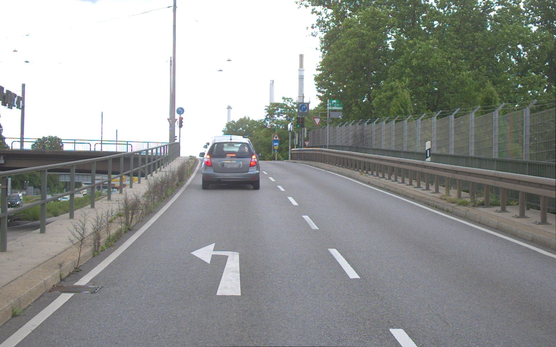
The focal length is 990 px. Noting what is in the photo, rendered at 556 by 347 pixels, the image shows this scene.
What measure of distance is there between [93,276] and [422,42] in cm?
4939

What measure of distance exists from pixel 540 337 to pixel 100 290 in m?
4.64

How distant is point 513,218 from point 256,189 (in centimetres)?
1240

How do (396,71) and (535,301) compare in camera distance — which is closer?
(535,301)

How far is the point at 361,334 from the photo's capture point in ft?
27.5

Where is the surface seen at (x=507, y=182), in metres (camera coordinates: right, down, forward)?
(4.61, 0.24, 19.73)

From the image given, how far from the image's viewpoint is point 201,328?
28.0ft

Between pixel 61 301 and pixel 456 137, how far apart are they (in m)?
21.0

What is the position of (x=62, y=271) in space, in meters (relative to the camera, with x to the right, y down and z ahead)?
(-2.38, 1.12, 11.03)

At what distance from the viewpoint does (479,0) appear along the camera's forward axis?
64402 mm

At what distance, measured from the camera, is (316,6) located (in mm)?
67274

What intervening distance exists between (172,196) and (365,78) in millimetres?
38594

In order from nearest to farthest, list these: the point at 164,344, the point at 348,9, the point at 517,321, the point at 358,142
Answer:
the point at 164,344 → the point at 517,321 → the point at 358,142 → the point at 348,9

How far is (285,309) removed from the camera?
9471 mm

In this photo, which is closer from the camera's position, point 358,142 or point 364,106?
point 358,142

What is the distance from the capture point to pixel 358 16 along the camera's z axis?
2775 inches

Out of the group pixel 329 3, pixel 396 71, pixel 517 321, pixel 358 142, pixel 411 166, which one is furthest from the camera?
pixel 329 3

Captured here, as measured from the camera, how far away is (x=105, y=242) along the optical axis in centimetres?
1338

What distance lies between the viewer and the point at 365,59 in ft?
197

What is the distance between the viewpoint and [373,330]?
27.8ft

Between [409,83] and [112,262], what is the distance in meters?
44.0

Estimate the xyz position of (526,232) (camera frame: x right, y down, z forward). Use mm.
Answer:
(4114, 1030, 16313)

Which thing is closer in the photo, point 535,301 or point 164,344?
point 164,344
